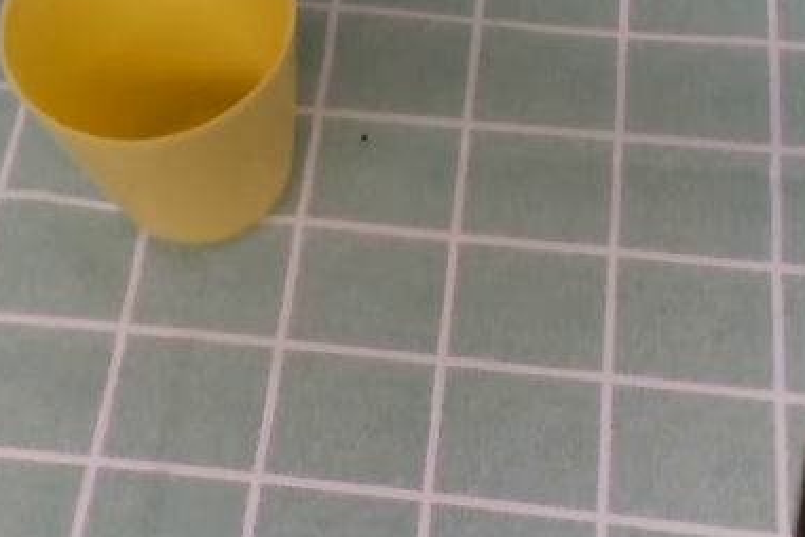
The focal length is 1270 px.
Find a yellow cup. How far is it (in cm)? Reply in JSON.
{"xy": [146, 28], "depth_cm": 38.9}
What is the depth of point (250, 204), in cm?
38.1
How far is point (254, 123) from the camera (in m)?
0.338
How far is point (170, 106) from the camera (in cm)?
41.5
